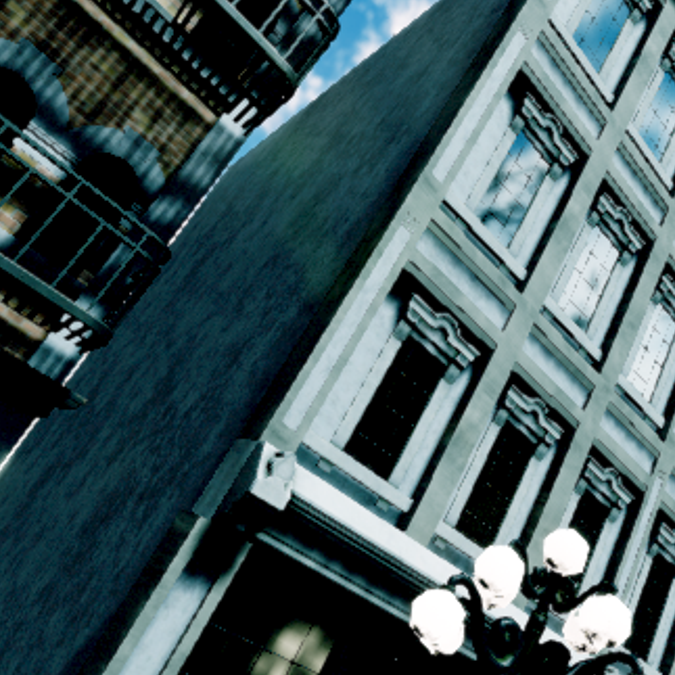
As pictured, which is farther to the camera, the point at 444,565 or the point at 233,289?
the point at 233,289

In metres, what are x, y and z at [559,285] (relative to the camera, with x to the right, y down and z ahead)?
(2.73, -0.63, 7.95)

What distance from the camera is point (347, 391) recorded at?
6422 millimetres

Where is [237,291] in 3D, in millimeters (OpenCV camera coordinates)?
(-1402, -636, 10232)

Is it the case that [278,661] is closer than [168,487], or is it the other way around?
[278,661]

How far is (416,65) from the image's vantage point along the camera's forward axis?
1051 cm

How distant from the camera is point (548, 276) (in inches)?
301

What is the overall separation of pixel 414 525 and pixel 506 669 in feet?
11.0

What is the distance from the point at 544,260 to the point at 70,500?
24.2 ft

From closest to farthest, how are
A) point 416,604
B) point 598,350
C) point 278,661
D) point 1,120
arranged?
point 416,604 < point 1,120 < point 278,661 < point 598,350

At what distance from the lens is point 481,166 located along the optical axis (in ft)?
24.7

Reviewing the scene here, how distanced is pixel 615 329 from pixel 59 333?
248 inches

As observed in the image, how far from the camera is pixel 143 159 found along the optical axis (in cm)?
662

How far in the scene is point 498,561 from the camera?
3.04 meters

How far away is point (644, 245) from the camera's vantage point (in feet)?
29.1

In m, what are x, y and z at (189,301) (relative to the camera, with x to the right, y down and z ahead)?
(-2.57, -0.59, 12.63)

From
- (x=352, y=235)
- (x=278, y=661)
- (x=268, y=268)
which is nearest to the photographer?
(x=278, y=661)

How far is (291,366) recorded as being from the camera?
624cm

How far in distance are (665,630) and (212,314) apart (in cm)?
804

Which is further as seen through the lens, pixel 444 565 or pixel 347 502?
pixel 444 565

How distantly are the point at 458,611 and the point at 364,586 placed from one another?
11.0 ft

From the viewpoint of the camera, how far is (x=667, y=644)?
333 inches

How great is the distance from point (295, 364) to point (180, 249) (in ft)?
41.3
